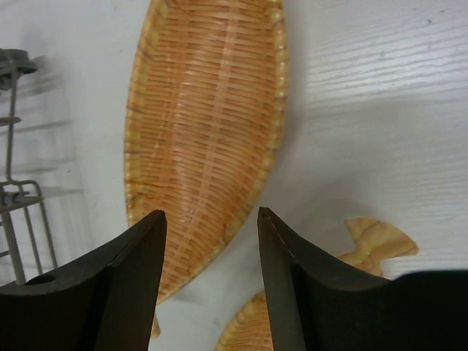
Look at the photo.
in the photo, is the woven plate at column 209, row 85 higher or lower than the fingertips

higher

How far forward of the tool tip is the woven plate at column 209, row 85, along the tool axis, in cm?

10.2

